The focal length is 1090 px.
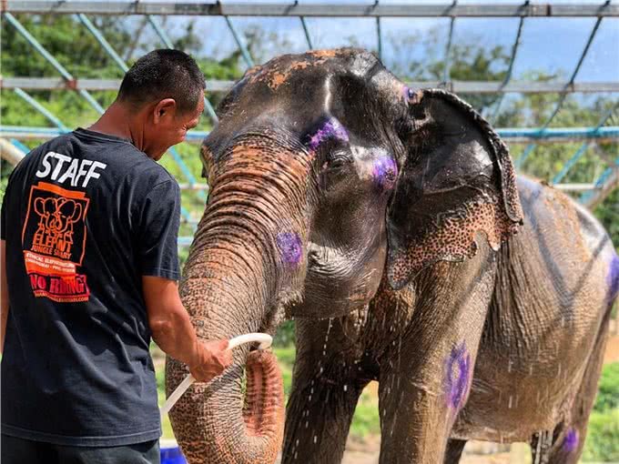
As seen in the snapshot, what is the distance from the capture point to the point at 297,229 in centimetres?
321

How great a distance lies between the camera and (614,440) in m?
10.7

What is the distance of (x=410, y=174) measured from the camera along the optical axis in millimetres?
3732

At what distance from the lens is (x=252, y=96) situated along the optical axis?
3484 millimetres

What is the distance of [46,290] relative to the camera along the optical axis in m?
2.24

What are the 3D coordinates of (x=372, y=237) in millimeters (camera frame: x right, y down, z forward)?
(205, 16, 3531)

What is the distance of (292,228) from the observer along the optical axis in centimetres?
317

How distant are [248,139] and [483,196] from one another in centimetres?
97

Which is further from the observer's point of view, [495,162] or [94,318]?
[495,162]

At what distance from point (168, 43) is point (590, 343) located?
3414 mm

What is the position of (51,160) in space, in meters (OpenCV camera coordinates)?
(-0.54, -0.15, 2.28)

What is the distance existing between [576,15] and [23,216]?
4.63 metres

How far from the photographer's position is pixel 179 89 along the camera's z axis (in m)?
2.40

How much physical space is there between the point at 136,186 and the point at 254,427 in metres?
0.86

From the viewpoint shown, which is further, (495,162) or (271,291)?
(495,162)

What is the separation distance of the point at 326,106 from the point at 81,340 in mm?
1455

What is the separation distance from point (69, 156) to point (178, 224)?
264mm

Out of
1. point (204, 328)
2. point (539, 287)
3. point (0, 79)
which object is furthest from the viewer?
point (0, 79)

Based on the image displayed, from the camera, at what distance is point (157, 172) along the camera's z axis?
2229 mm

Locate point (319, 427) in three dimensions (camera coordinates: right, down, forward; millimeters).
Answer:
(40, 755, 4219)

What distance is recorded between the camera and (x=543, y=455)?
5.70 m

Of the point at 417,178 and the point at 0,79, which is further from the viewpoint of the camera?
the point at 0,79

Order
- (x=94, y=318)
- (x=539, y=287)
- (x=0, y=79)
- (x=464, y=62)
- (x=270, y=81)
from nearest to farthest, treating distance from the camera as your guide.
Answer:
(x=94, y=318), (x=270, y=81), (x=539, y=287), (x=0, y=79), (x=464, y=62)
